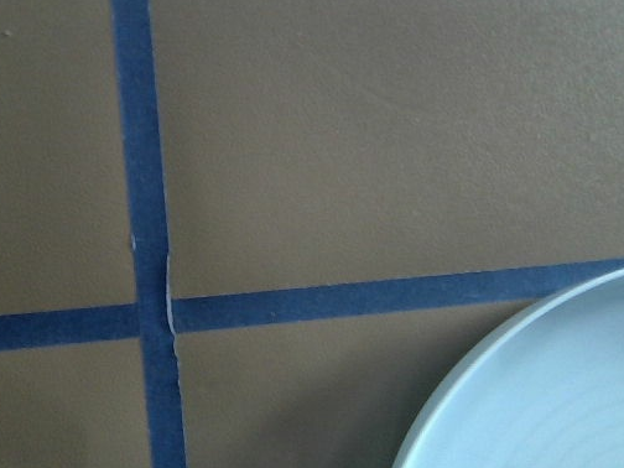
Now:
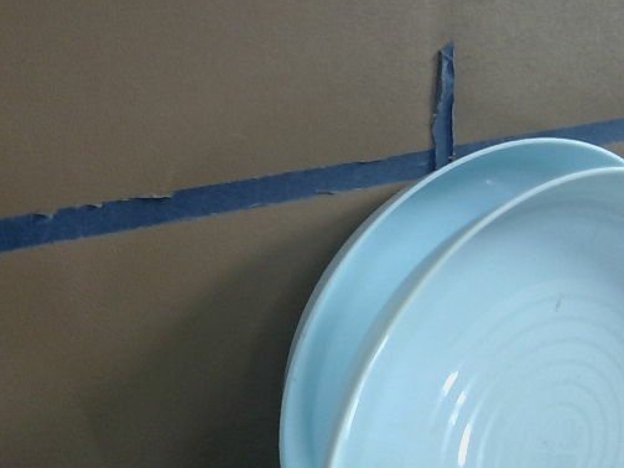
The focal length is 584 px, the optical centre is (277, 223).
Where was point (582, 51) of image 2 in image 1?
out of view
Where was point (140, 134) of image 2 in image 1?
out of view
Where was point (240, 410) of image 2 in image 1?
out of view
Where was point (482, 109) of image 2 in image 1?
out of view
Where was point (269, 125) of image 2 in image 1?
out of view
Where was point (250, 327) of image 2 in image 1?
out of view
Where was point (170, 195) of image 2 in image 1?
out of view
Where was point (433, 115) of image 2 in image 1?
out of view
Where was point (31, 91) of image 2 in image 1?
out of view
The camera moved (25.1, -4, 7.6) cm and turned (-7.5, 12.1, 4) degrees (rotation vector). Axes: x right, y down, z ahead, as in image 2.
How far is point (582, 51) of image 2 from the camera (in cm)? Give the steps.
Match in image 1: out of view, so can't triangulate
Depth ≈ 21.4 cm
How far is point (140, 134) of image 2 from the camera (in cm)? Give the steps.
Match in image 1: out of view, so can't triangulate
Depth ≈ 16.7 cm
